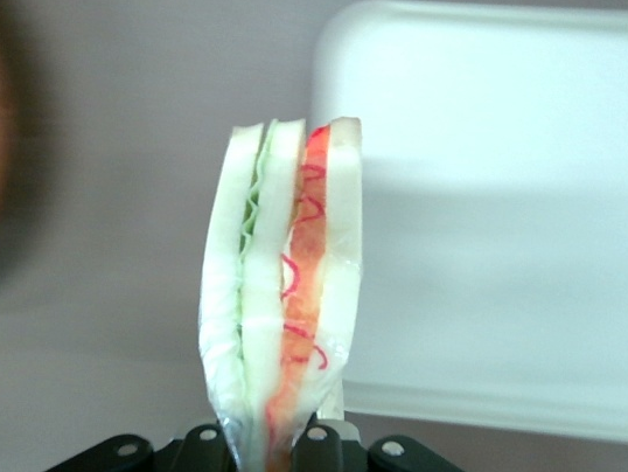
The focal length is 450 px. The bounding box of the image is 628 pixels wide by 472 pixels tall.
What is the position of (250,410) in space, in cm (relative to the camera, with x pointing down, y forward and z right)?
(4.4, 11.3, -1.6)

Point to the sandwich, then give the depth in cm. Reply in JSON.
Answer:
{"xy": [281, 282], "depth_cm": 12.3}

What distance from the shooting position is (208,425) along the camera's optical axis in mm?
120

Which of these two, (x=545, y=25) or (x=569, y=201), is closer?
(x=545, y=25)

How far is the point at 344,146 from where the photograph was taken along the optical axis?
0.462 ft

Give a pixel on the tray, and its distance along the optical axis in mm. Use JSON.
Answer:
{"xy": [516, 213], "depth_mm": 283}

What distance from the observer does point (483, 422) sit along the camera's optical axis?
1.067ft

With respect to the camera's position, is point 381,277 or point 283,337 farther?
point 381,277

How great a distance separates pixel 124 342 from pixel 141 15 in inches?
8.74

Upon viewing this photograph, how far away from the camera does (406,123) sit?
0.27 metres

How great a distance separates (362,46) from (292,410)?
0.714ft

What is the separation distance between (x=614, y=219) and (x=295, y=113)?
0.21m

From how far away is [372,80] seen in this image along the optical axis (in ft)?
0.88

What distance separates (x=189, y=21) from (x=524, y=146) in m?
0.21

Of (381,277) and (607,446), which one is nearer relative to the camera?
(381,277)

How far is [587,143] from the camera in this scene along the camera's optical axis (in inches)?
10.60

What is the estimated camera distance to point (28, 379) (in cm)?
34.8

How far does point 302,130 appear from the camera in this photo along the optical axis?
14.6 centimetres

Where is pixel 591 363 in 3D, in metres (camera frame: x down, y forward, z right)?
(0.088, 0.307, 0.190)
